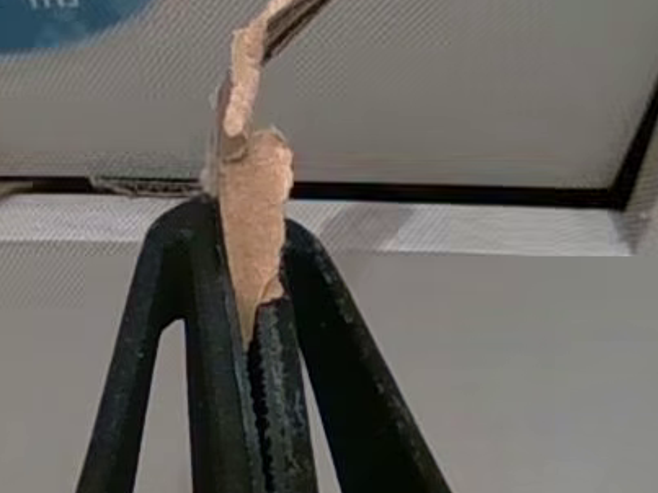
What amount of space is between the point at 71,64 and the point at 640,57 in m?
0.122

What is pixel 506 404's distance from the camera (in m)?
0.342

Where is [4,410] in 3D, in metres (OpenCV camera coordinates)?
(-0.110, 0.055, 0.347)

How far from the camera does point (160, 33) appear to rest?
9.08 inches

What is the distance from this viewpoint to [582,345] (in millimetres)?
315

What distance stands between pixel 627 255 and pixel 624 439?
101 millimetres

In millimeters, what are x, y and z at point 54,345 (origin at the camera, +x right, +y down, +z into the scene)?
(-83, 29, 314)

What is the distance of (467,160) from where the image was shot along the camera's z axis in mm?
269

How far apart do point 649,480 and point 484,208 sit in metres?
0.154

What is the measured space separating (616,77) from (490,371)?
0.111m

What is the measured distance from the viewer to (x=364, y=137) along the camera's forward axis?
261 millimetres

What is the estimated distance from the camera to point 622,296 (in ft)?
0.970

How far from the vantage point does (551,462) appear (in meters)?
0.374

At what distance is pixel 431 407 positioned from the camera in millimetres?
344
